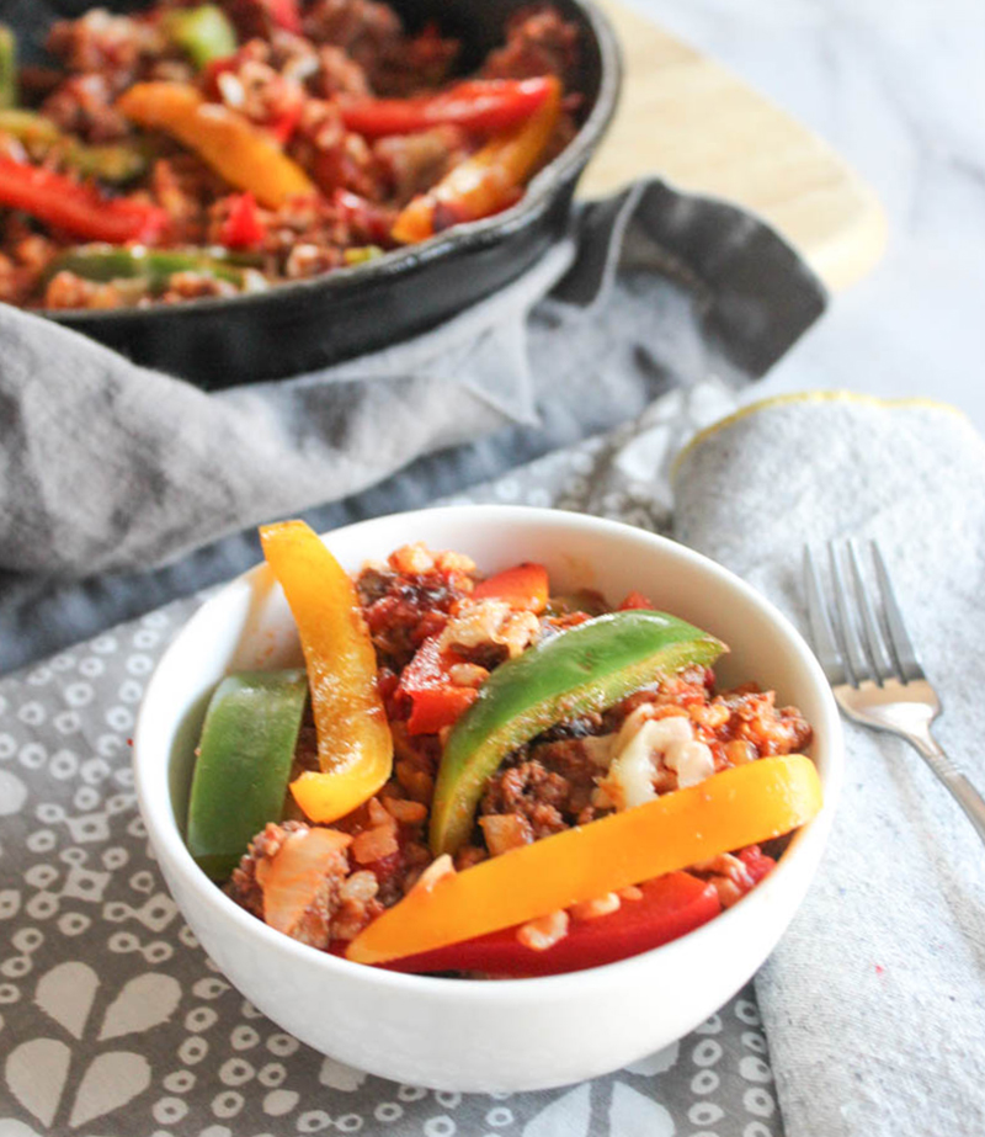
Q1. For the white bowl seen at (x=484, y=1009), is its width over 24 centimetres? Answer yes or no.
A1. No.

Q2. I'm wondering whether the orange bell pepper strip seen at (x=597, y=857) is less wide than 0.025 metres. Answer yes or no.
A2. Yes.

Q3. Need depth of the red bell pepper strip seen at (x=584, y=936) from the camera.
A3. 40.7 centimetres.

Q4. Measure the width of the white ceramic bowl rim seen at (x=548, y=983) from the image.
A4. 13.5 centimetres.

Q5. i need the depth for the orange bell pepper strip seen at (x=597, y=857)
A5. 40.9 centimetres.

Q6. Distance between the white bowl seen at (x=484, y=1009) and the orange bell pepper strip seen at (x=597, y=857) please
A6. 3.7 centimetres.

